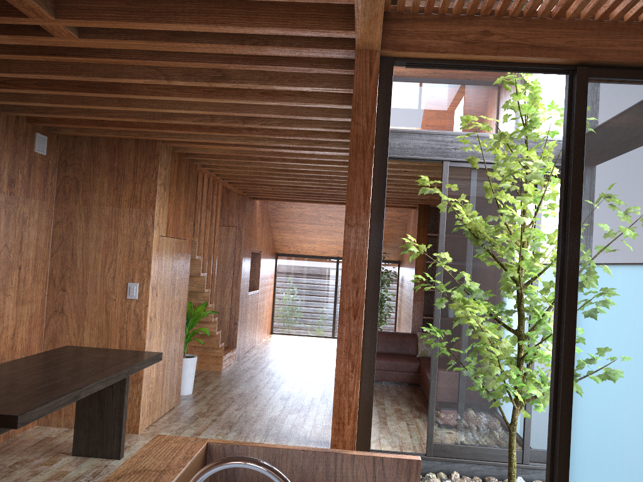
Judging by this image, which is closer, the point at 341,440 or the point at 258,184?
the point at 341,440

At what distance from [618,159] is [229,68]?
1.72 metres

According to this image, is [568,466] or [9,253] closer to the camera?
[568,466]

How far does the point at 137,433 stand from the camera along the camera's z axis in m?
4.34

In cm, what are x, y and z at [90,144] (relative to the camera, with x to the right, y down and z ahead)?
(-192, -80, 444)

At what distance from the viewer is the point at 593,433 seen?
218 cm

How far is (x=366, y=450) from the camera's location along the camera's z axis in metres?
2.25

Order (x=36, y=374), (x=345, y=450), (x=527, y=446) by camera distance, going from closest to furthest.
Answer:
(x=345, y=450) < (x=36, y=374) < (x=527, y=446)

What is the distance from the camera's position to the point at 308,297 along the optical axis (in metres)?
10.7

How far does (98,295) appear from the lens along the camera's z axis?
439cm

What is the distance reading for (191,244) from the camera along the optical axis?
555 centimetres

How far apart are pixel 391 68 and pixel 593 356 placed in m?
1.42

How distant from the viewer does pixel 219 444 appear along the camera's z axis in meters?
1.46

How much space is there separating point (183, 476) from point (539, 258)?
2520 millimetres

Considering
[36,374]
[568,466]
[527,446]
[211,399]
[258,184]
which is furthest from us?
[258,184]

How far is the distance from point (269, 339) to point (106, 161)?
599cm

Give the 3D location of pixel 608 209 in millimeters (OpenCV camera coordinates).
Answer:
(1106, -139, 2214)

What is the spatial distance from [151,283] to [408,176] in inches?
103

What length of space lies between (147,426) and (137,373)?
485mm

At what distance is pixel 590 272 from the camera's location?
2.21 meters

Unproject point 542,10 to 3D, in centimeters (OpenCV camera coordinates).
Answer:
(83, -92, 218)

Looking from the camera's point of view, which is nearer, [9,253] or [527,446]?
[9,253]

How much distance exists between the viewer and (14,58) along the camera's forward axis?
2630mm
